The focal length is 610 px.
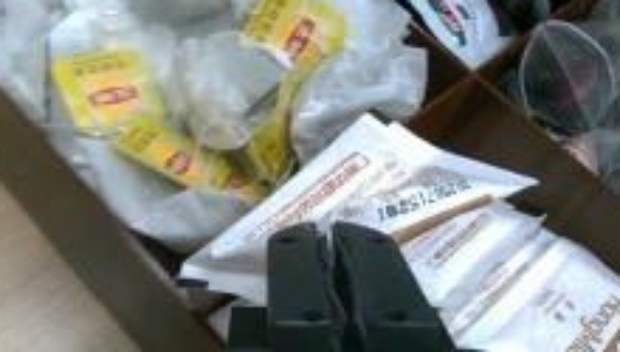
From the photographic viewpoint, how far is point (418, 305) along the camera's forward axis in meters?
0.08

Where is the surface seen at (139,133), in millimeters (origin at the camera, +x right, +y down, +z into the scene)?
(-49, -12, 175)

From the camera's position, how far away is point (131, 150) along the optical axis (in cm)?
16.1

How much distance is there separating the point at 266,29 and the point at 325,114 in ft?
0.16

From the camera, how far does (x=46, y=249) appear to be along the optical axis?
0.612ft

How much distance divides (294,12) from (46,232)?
0.352 ft

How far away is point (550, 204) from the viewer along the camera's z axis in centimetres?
20.9

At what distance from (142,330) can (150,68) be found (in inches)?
3.29

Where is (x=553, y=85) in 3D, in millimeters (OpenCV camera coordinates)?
(84, -31, 223)

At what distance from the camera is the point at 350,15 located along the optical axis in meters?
0.21

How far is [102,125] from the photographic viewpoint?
0.18m

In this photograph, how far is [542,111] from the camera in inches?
9.11

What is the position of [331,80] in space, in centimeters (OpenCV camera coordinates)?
(0.6, -2.8, 18.9)

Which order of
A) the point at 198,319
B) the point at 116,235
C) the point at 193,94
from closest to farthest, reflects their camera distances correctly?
the point at 198,319 → the point at 116,235 → the point at 193,94

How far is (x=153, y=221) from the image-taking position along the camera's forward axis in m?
0.15

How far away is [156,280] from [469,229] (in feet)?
0.38

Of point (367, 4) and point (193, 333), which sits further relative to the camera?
point (367, 4)

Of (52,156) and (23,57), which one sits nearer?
(52,156)

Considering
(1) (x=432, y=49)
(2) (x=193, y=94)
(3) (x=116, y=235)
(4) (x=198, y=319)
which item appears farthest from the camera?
(1) (x=432, y=49)

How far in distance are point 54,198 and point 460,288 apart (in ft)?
0.38

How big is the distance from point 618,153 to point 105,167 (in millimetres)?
171

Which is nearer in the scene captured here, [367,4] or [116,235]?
[116,235]

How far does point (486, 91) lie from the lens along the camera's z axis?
20.5 centimetres
